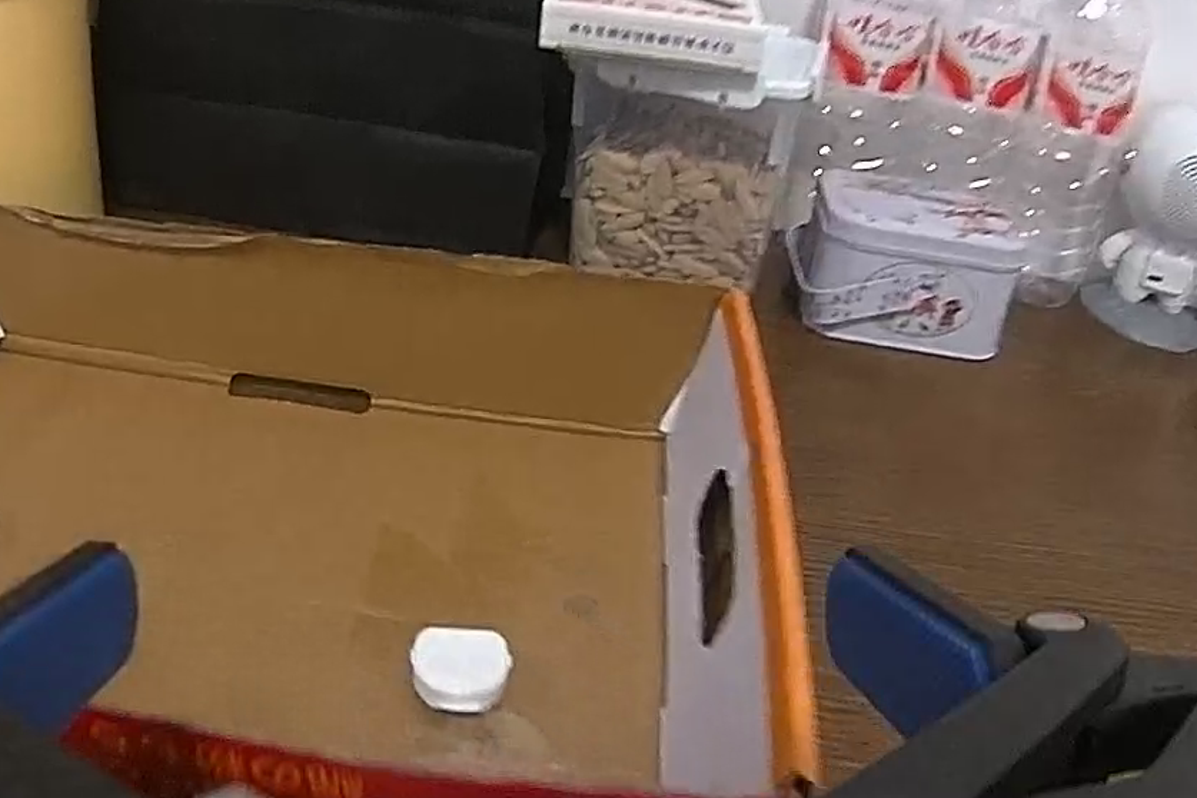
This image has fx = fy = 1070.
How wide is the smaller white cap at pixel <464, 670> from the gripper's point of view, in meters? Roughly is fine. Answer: 0.03
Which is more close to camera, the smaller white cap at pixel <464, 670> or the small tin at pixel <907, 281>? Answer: smaller white cap
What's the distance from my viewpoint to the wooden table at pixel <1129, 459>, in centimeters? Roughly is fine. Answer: 43
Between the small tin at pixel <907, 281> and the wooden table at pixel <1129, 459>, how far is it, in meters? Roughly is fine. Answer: 0.14
